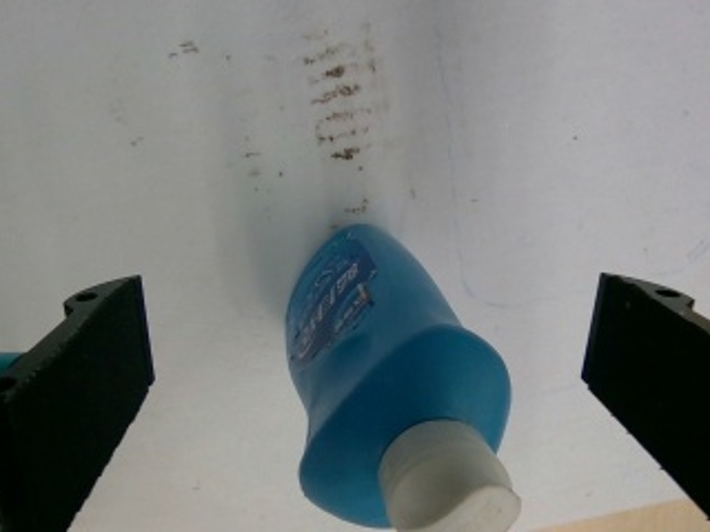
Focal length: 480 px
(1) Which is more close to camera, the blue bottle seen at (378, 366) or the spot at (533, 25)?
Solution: the blue bottle seen at (378, 366)
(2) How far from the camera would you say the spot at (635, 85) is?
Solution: approx. 30.3 cm
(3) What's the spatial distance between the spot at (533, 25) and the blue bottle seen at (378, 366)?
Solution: approx. 23.4 cm
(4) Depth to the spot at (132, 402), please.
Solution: approx. 8.9 cm
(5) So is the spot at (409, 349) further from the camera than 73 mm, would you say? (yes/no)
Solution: yes
